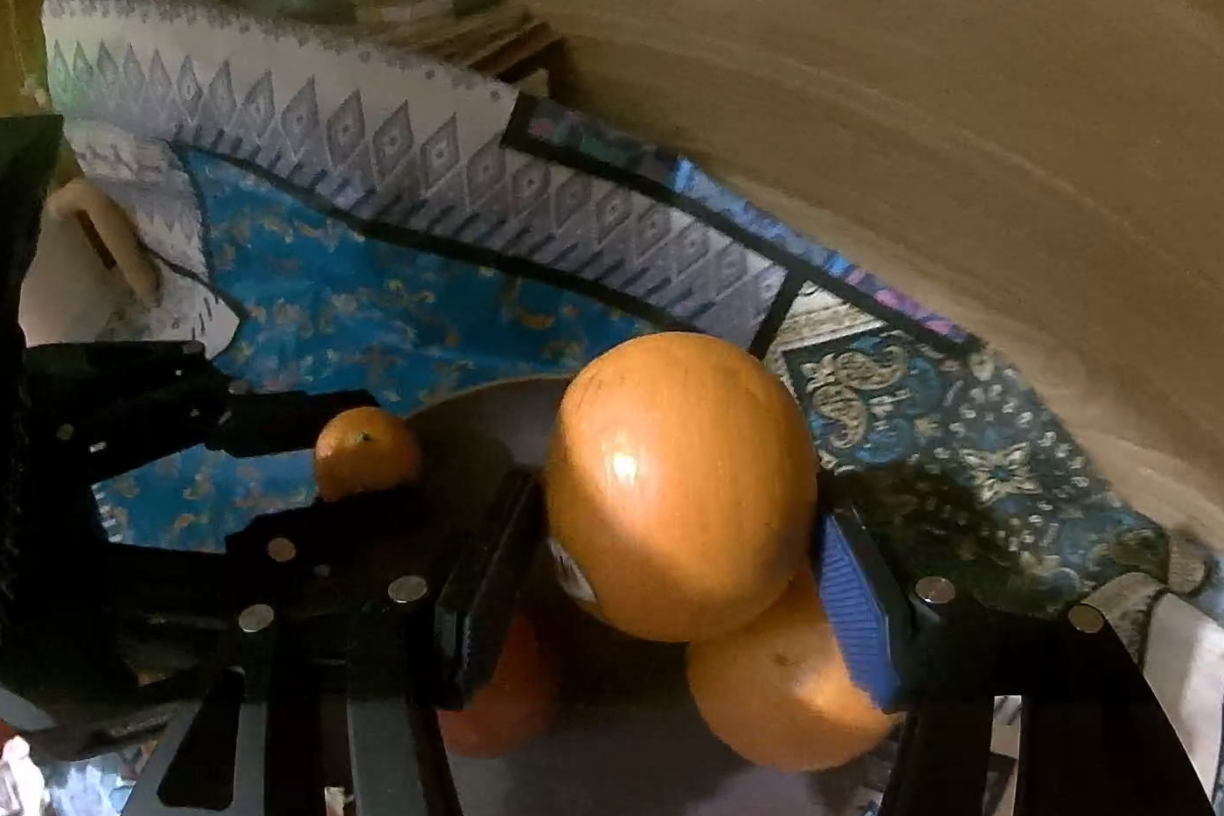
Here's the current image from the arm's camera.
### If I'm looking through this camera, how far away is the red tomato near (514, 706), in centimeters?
Approximately 10.7 cm.

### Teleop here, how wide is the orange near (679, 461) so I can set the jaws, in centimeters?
Maybe 5.0 cm.

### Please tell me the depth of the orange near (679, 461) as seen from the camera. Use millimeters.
Around 85 mm.

